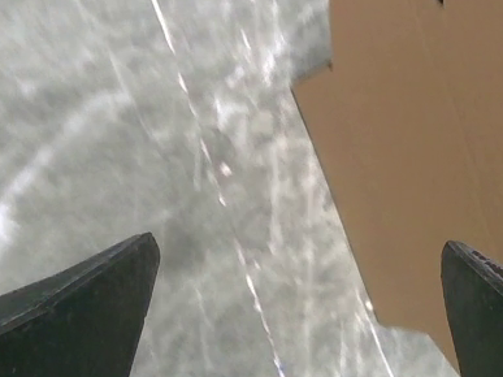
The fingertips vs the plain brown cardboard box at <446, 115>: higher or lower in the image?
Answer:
Lower
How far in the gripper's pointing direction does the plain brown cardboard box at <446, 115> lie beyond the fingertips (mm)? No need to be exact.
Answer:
About 106 mm
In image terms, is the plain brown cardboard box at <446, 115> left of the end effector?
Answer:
No
